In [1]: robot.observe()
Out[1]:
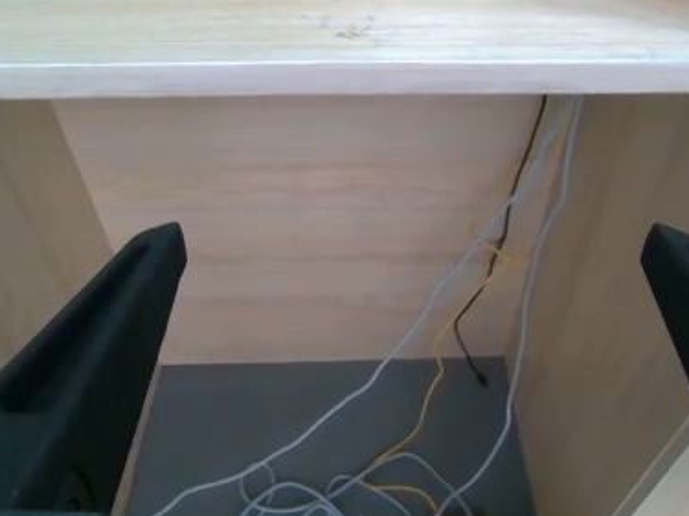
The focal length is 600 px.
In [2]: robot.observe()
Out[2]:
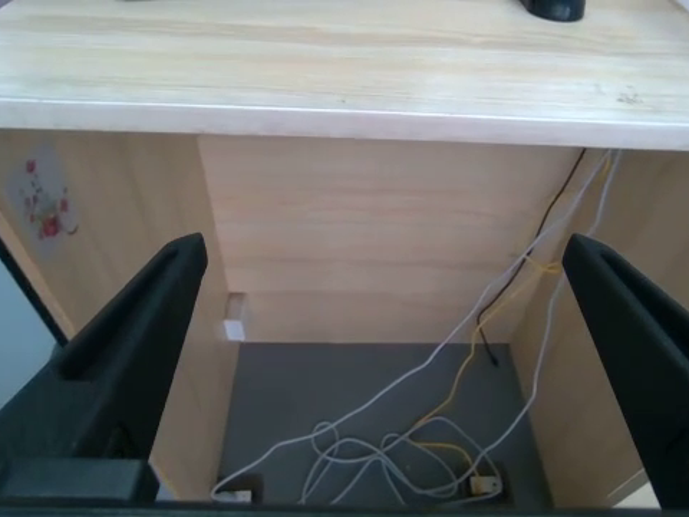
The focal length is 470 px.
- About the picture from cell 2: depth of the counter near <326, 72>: 32.2 cm
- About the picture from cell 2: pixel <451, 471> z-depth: 107.1 cm
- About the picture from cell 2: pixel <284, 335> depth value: 125.9 cm
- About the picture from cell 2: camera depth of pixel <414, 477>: 106.2 cm
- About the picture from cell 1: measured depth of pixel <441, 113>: 87.3 cm
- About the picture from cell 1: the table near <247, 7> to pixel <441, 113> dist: 55.9 cm
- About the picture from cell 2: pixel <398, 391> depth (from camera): 118.6 cm
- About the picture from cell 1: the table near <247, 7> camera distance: 35.4 cm
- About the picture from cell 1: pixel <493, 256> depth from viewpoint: 107.2 cm
